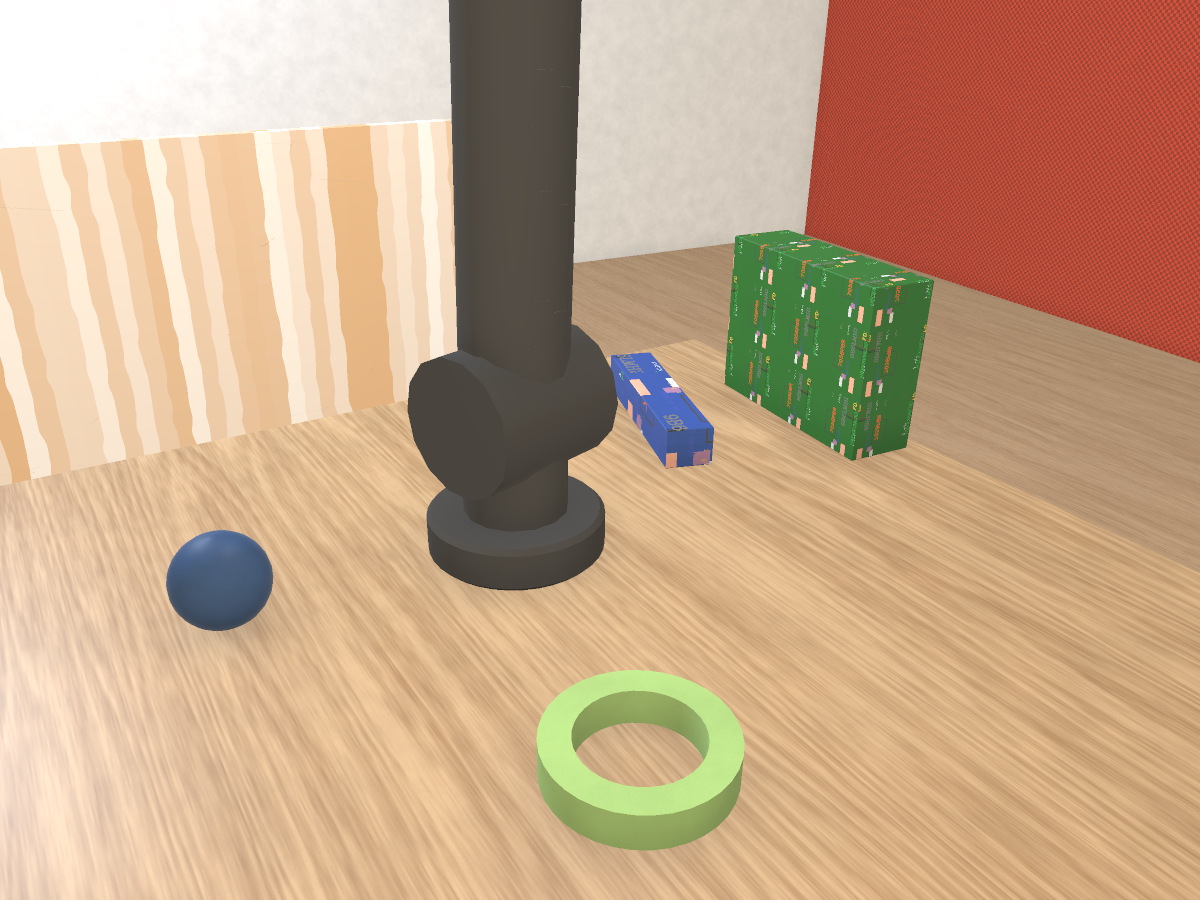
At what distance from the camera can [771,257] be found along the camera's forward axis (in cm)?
95.7

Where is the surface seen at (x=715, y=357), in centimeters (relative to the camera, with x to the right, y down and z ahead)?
(13.7, -10.9, 115.2)

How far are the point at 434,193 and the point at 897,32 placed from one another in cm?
346.1

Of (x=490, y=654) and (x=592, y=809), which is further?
(x=490, y=654)

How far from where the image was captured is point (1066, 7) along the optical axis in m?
3.419

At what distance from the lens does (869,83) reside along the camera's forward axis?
428.9 centimetres

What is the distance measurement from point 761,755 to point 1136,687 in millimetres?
256

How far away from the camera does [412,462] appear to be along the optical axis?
2.919ft

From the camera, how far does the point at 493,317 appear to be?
0.641 meters

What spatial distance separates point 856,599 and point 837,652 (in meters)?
0.068

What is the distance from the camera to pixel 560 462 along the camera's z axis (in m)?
0.712

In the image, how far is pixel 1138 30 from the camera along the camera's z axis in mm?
3215

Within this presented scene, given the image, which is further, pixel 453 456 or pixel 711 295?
pixel 711 295

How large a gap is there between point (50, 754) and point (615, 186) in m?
3.940

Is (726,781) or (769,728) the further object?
(769,728)

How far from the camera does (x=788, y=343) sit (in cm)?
95.8

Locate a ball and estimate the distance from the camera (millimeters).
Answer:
(219, 580), 620 millimeters

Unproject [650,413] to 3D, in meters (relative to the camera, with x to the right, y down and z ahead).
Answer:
(0.048, -0.034, 0.917)
